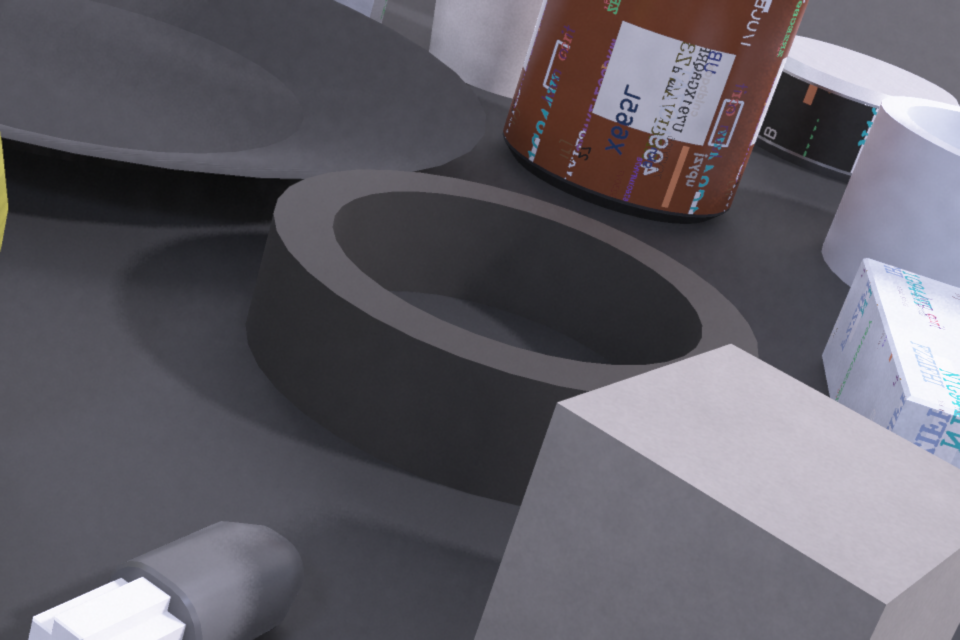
camera range to the spot at pixel <837, 185> (cm) ... 54
nearer the camera, the spot at pixel <389, 251> or the spot at pixel <761, 98> ... spot at pixel <389, 251>
distance camera to the spot at pixel <69, 25> (cm) ... 43
the spot at pixel <389, 251>–the spot at pixel <85, 423> distance (cm) ... 10
d(the spot at pixel <69, 25>, the spot at pixel <837, 185>) (cm) ... 27
the spot at pixel <85, 423> z distance from camera (cm) ... 24
